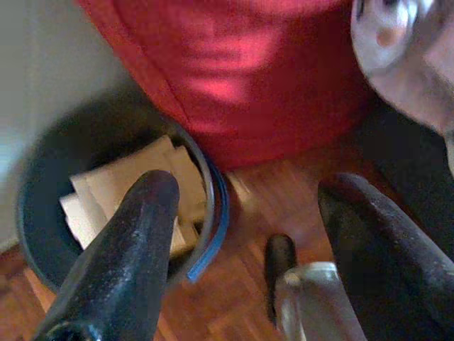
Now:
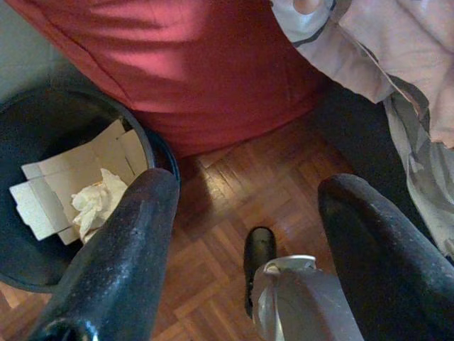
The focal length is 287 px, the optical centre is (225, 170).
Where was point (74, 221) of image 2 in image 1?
hidden
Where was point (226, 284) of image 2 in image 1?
[260, 300]
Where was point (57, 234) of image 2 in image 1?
hidden
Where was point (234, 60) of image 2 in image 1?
[295, 84]
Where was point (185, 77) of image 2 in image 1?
[246, 102]
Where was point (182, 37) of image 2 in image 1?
[254, 65]
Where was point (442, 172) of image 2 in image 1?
out of view
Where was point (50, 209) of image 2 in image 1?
[96, 220]
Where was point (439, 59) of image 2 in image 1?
out of view
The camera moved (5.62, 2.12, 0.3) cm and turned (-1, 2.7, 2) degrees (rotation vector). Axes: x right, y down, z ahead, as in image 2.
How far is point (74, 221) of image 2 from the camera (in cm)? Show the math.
In image 1: hidden, so can't triangulate
Depth by eye: about 53.7 cm
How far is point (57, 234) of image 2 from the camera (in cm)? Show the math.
In image 1: hidden, so can't triangulate
Depth by eye: about 52.2 cm
